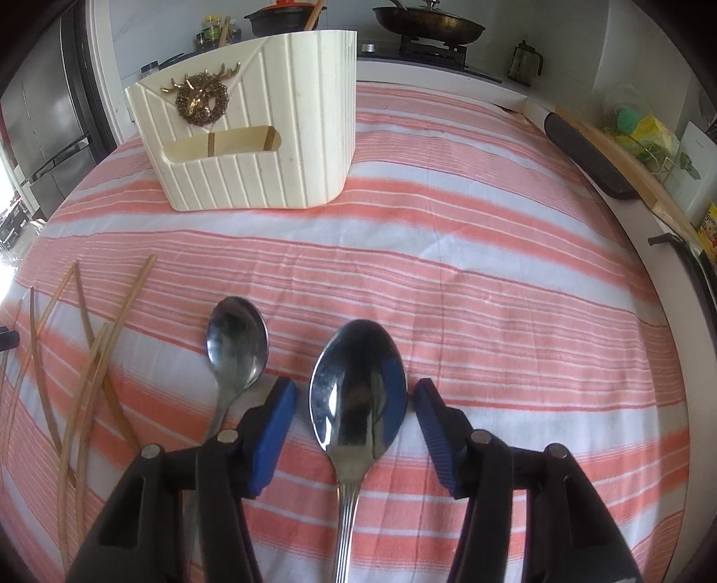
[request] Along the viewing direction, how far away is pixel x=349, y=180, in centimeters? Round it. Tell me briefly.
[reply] Pixel x=349, y=180 sits about 21 cm away.
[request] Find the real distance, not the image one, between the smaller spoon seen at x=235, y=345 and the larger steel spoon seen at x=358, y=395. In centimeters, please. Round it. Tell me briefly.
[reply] approx 6 cm
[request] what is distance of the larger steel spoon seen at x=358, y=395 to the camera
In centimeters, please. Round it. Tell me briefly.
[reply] Maybe 11 cm.
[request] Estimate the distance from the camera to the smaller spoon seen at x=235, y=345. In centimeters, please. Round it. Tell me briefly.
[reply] Looks like 12 cm.
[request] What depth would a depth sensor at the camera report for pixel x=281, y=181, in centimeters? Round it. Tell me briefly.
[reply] Around 17 cm.
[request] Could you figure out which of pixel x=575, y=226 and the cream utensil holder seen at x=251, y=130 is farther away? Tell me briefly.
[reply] It would be pixel x=575, y=226.
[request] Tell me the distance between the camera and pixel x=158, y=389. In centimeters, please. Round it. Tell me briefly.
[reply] Close to 12 cm.
